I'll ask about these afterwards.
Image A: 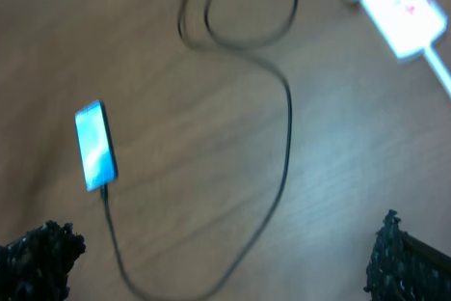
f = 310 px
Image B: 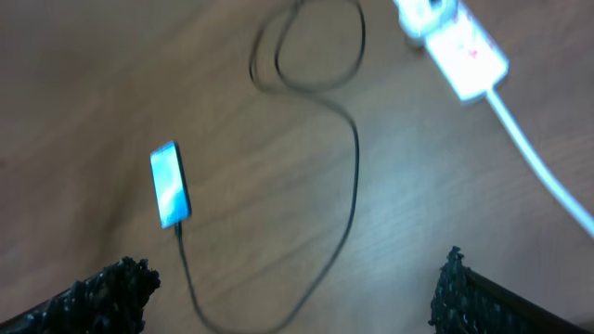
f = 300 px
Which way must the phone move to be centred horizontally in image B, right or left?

Right.

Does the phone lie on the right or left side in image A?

Left.

